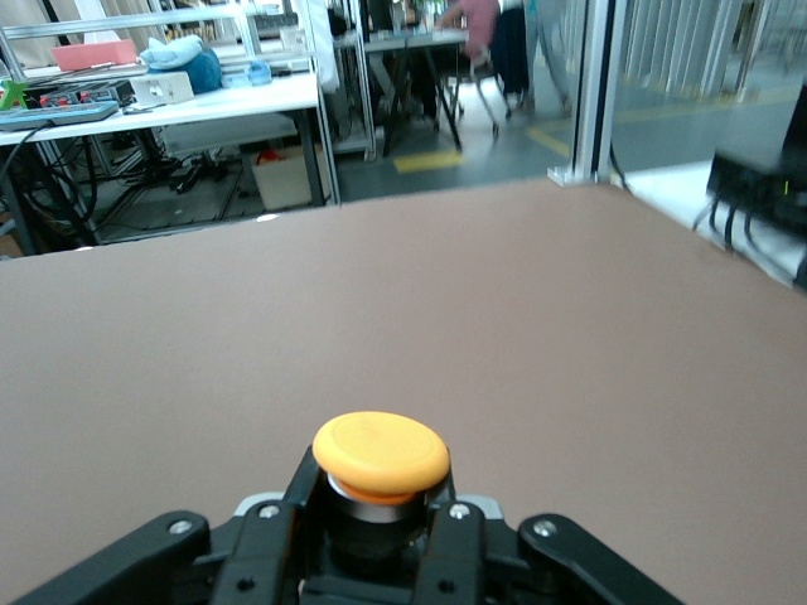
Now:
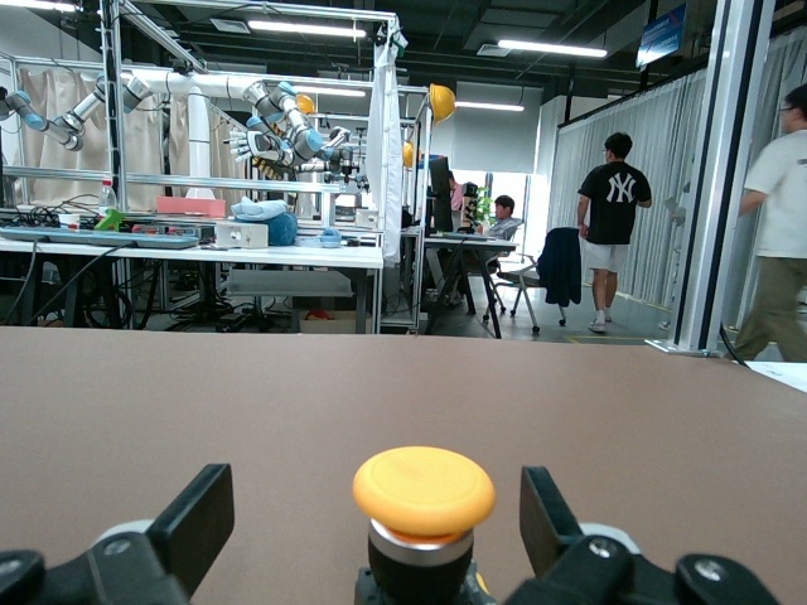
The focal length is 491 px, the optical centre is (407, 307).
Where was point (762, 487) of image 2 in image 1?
[583, 312]
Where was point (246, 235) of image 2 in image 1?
[167, 88]
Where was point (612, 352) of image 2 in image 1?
[514, 193]
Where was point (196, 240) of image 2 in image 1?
[114, 104]
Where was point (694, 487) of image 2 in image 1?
[533, 322]
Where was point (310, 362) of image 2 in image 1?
[250, 256]
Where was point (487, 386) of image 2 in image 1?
[397, 254]
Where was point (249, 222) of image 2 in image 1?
[165, 71]
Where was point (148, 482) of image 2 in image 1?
[144, 392]
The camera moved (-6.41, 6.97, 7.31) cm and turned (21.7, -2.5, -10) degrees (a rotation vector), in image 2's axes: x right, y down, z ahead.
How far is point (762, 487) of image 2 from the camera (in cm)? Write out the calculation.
Match in image 1: (583, 312)
Lens distortion: small
Without the rotation = (583, 312) rotated by (-21.7, 2.5, 10) degrees = (604, 547)
Disparity in x = 604 - 762 = -158 px
Pixels from centre = 604 - 407 = 197 px
Depth = (focal length · move right - pixels from centre · move ahead) / disparity = (491 · (-6.41) - 197 · 7.31) / (-158) = (-3147.31 - 1440.07) / (-158) = -4587.38 / (-158) = 29.0 cm
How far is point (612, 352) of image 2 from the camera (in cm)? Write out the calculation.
Match in image 1: (514, 193)
Lens distortion: small
Without the rotation = (514, 193) rotated by (-21.7, 2.5, 10) degrees = (538, 403)
Disparity in x = 538 - 612 = -74 px
Pixels from centre = 538 - 407 = 131 px
Depth = (focal length · move right - pixels from centre · move ahead) / disparity = (491 · (-6.41) - 131 · 7.31) / (-74) = (-3147.31 - 957.61) / (-74) = -4104.92 / (-74) = 55.5 cm
